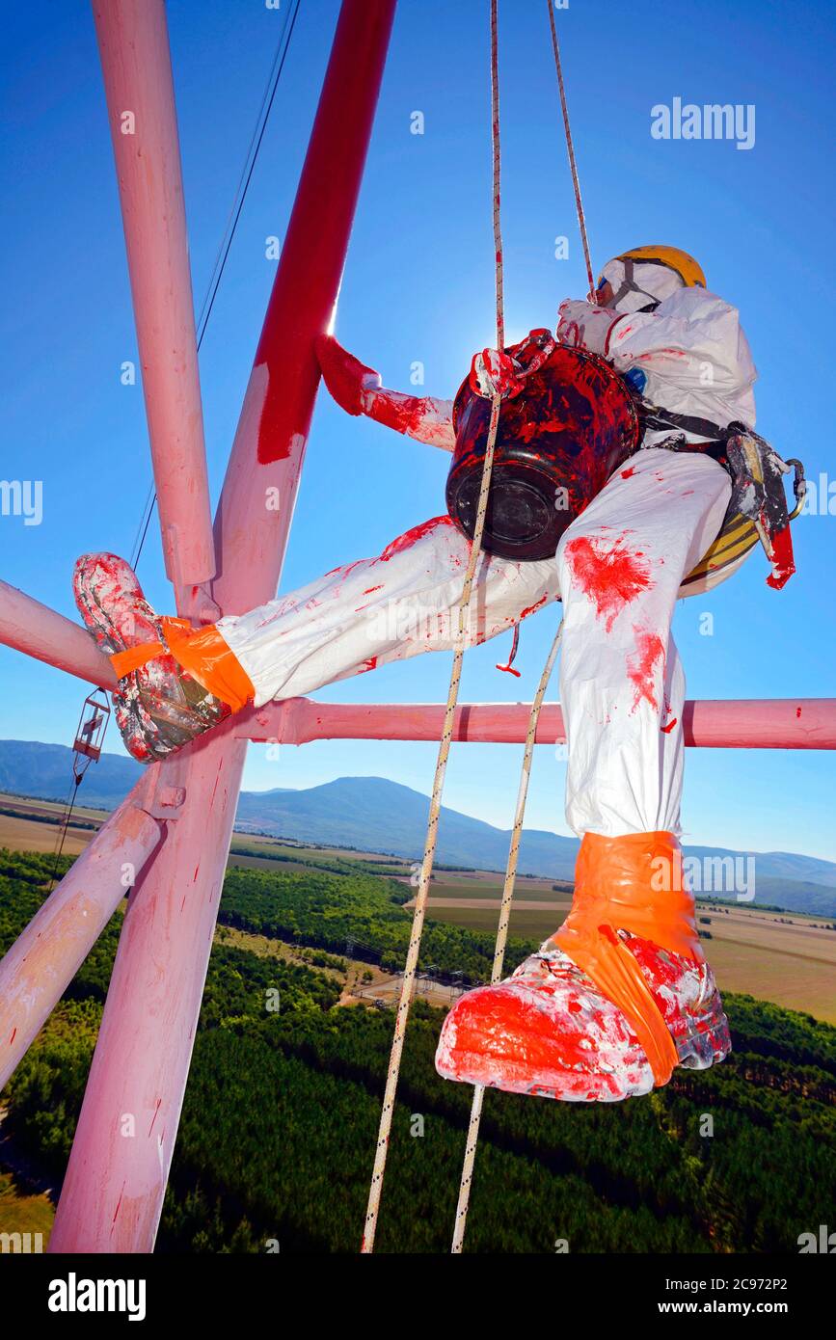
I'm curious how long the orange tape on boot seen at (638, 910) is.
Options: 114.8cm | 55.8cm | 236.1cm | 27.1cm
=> 27.1cm
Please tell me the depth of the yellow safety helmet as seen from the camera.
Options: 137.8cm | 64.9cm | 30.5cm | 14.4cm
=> 137.8cm
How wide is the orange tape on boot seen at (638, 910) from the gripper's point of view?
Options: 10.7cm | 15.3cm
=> 15.3cm
